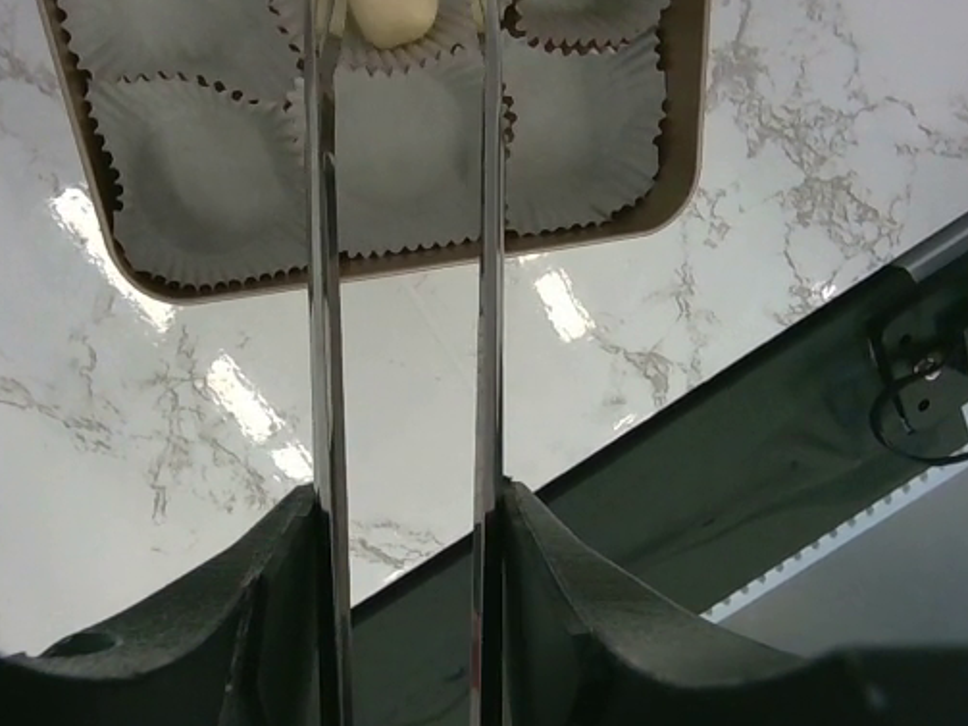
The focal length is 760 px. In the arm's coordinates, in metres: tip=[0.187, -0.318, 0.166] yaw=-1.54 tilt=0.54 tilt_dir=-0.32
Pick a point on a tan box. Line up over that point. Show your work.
Tan box: at (684, 24)
Where the gripper would land: (330, 310)
Error right in the image ~ 0.110 m
Error up in the image ~ 0.097 m
Image right, in the arm's axes = (cos(yaw), sin(yaw)) = (cos(-1.54), sin(-1.54)) = (0.031, -1.000)
Image up, in the arm's axes = (-sin(yaw), cos(yaw)) = (1.000, 0.031)
Move = error right * image right + error up * image up = 0.110 * (0.031, -1.000) + 0.097 * (1.000, 0.031) = (0.100, -0.107) m
Goal = tip + move = (0.187, -0.318) + (0.100, -0.107) = (0.287, -0.425) m
Distance to move = sqrt(0.100**2 + (-0.107)**2) = 0.146 m
Already lined up (within 0.02 m)? 0.146 >= 0.02, so no
